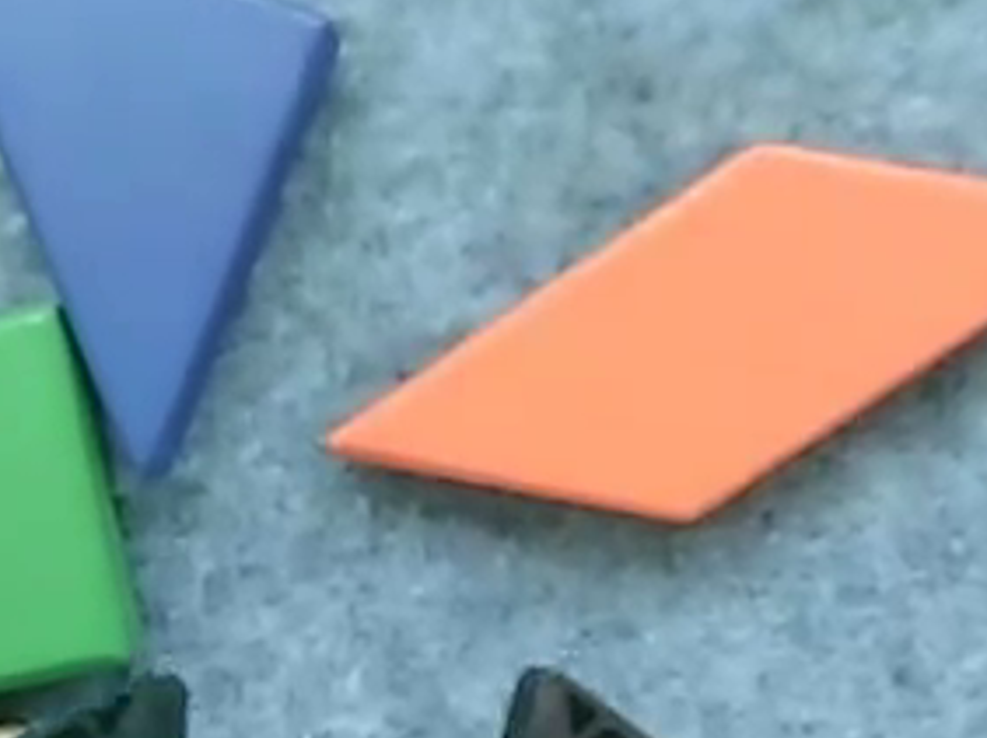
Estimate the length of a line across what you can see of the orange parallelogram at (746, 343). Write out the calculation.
Real span ≈ 2.7 cm
Edges: (657, 208), (813, 445)
Span in pixels = √((813 − 657)² + (445 − 208)²) = 284 px
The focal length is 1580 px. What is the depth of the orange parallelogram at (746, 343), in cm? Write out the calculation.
Depth = focal length × real span / span in pixels = 1580 × 2.7 / 284 = 15.0 cm
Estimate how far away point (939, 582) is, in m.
0.156
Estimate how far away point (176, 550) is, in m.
0.163
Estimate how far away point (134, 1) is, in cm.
15.5
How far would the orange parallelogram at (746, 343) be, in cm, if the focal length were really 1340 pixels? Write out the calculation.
Depth = focal length × real span / span in pixels = 1340 × 2.7 / 284 = 12.7 cm
